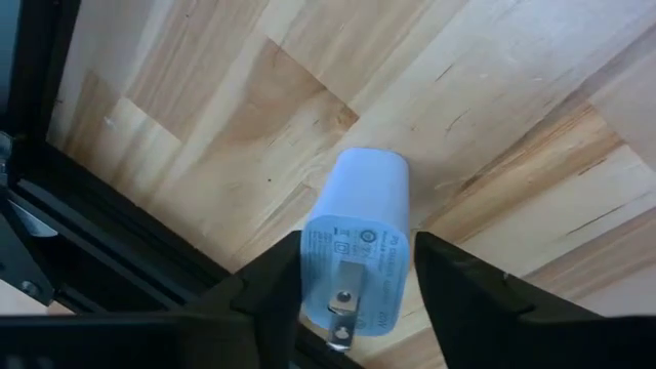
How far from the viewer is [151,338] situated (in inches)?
1.37

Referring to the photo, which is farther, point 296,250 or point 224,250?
point 224,250

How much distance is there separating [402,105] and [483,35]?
0.094 ft

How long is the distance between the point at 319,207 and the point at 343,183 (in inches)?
0.47

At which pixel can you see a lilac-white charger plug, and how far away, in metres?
[358, 221], 0.080 metres

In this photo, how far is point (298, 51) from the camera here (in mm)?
103

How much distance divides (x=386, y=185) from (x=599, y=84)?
64 millimetres

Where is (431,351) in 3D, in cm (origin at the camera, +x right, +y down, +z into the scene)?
(4.8, 7.8, 15.8)

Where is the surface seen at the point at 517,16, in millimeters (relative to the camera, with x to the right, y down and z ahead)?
(49, -45, 87)

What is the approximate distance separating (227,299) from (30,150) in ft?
0.429

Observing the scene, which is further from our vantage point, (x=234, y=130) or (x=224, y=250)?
(x=224, y=250)

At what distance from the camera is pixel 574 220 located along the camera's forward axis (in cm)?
11.1

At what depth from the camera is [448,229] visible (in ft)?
0.404

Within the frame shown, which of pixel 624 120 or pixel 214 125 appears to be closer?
pixel 624 120

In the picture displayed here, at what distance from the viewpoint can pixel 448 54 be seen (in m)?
0.095

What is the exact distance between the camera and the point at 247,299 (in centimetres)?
6.2

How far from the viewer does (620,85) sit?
0.090 meters

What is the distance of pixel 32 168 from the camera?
135 millimetres
